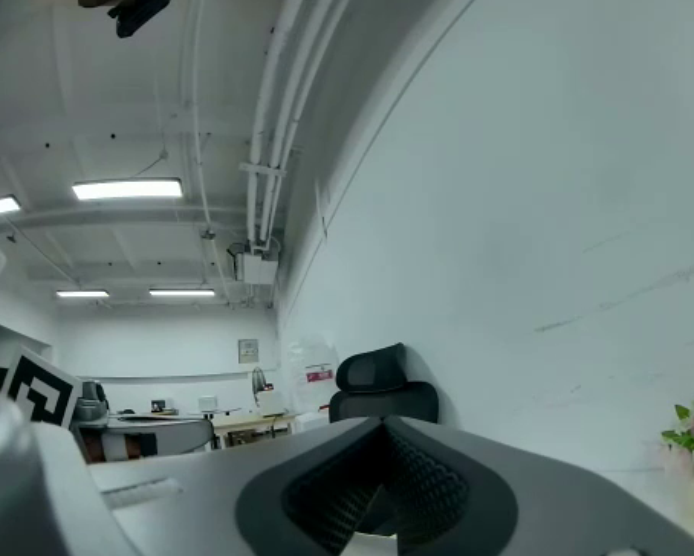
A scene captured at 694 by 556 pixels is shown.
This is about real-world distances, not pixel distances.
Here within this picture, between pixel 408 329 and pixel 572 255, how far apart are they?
56.1 centimetres

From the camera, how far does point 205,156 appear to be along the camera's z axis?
8.090 ft

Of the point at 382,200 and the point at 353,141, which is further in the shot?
the point at 353,141

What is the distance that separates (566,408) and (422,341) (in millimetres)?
465

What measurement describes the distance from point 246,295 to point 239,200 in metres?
2.356

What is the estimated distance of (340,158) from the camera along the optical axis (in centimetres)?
164.0

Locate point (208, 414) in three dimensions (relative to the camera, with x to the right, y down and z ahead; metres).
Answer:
(-2.404, 2.183, 3.280)

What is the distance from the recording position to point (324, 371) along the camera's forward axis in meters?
1.408

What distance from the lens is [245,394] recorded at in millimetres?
4547

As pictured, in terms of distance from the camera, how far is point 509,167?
1.473 ft

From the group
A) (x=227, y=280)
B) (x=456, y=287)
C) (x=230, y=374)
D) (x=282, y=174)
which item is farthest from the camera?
(x=230, y=374)

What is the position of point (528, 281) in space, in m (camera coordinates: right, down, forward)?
(0.379, -0.001, 0.399)

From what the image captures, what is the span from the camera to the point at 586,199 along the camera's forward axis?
28.9 cm

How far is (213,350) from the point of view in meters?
4.638

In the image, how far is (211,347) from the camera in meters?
4.648

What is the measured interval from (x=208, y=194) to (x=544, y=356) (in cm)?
366.8

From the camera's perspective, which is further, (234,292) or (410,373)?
(234,292)

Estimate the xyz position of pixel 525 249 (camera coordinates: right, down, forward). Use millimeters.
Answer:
(378, -72, 411)

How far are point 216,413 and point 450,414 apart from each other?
434.3 cm

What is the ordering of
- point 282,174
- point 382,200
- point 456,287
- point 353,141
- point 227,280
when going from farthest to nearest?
1. point 227,280
2. point 282,174
3. point 353,141
4. point 382,200
5. point 456,287

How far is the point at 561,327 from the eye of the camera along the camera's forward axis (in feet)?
1.048

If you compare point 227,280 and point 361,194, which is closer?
point 361,194

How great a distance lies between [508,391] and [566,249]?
33.8 cm
